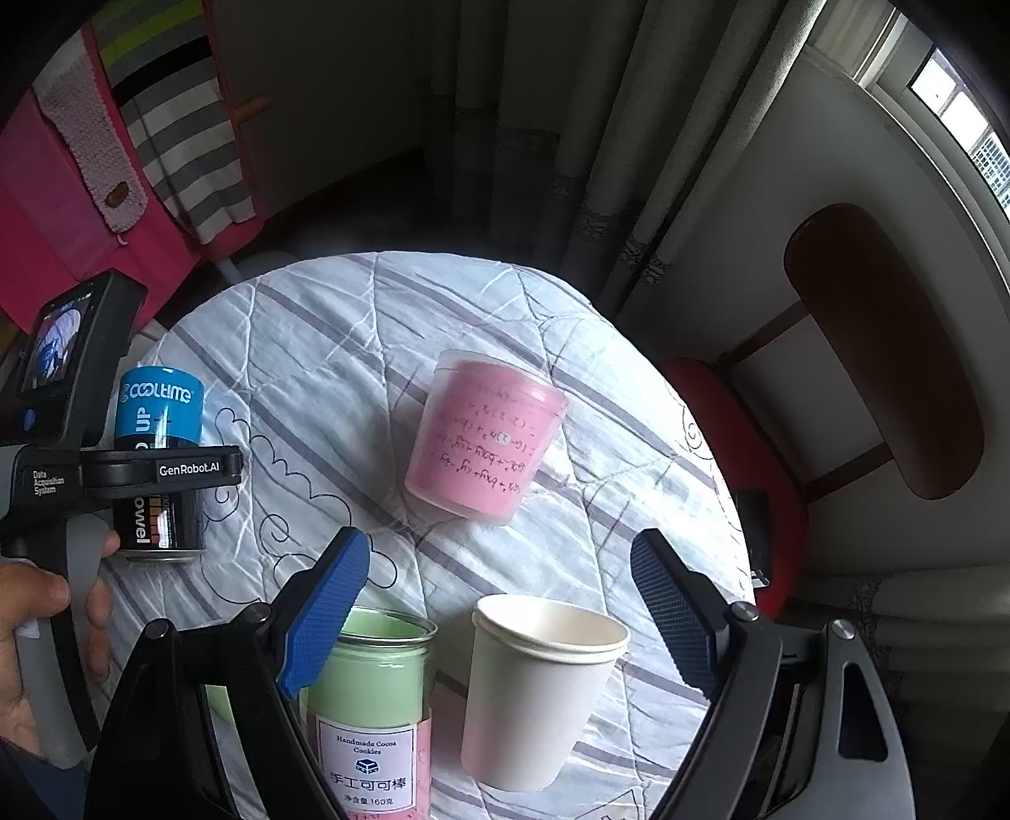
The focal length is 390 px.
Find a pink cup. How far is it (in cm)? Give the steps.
Location: (492, 417)
Edges: (458, 514), (509, 364)
Span in pixels = sqrt((509 - 458)**2 + (514 - 364)**2) = 158 px
True span ~ 6.8 cm
Depth = focal length * true span / span in pixels = 390 * 6.8 / 158 = 16.8 cm
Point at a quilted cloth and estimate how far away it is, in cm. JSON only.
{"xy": [314, 360], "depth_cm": 22.5}
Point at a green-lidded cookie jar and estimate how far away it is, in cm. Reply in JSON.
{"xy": [366, 707], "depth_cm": 12.5}
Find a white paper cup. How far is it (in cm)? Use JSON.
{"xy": [541, 664], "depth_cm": 13.0}
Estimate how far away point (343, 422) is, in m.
0.215
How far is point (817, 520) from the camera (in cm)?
55.9
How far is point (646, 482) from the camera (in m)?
0.221
